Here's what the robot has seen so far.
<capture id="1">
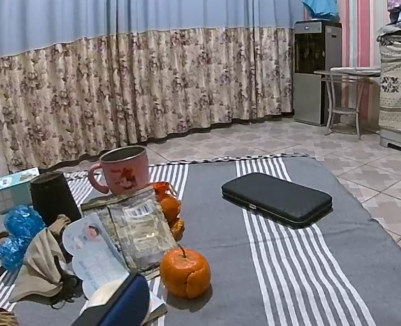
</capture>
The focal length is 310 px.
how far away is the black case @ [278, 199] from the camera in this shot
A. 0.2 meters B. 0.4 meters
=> B
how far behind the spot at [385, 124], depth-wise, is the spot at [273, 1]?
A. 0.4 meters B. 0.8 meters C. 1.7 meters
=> B
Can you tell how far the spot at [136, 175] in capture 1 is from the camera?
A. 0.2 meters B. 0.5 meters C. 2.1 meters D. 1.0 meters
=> B
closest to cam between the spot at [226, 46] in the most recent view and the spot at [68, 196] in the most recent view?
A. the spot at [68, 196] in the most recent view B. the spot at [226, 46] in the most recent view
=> A
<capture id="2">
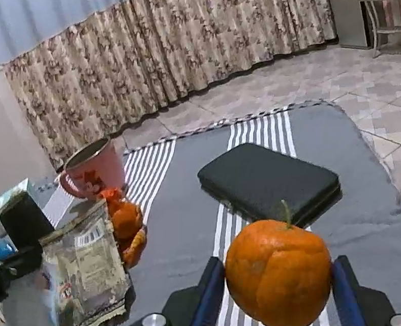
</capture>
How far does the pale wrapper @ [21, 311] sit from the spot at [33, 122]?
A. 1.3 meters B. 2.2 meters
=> B
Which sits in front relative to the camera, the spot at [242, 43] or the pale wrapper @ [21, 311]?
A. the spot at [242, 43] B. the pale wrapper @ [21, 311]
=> B
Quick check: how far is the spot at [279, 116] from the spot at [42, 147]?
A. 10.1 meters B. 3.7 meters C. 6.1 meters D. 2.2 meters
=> D
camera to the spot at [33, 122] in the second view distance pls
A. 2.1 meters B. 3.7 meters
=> A
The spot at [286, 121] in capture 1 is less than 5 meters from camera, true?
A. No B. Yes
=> B
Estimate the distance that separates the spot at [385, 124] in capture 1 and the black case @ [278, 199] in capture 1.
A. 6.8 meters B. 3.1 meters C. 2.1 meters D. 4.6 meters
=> C
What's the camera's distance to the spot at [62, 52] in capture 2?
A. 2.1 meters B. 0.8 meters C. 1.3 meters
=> A
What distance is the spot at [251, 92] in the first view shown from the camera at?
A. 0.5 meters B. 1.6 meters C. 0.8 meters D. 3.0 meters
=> D
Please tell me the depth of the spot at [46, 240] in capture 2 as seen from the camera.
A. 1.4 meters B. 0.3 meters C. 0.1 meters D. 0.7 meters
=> B
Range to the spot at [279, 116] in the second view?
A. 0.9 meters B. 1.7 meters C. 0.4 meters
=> C
